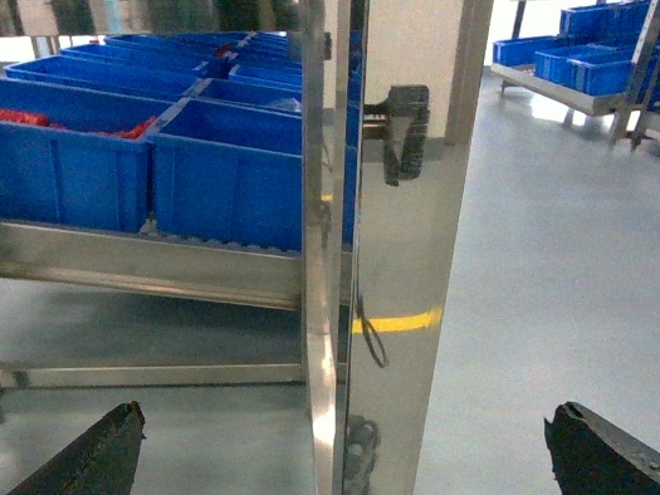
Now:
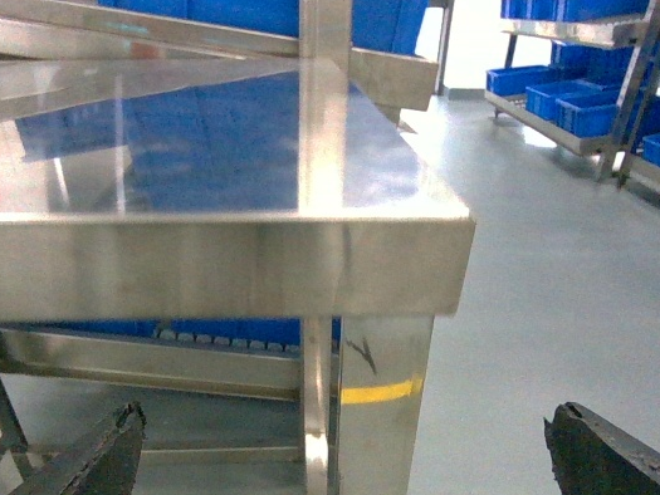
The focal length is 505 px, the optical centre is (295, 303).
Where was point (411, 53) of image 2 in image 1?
out of view
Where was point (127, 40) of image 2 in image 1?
out of view
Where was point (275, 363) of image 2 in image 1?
[275, 263]
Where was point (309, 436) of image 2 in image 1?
[313, 335]
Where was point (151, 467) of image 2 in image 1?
[136, 391]
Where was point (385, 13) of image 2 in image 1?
out of view
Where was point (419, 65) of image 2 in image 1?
out of view
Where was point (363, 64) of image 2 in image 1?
out of view
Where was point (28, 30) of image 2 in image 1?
out of view
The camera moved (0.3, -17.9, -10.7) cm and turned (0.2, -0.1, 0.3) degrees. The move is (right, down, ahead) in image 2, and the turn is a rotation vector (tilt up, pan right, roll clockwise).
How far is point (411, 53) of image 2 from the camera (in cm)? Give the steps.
Match in image 1: out of view, so can't triangulate
Estimated depth ≈ 72.1 cm
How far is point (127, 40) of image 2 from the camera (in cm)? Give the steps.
Match in image 1: out of view, so can't triangulate
Estimated depth ≈ 65.1 cm
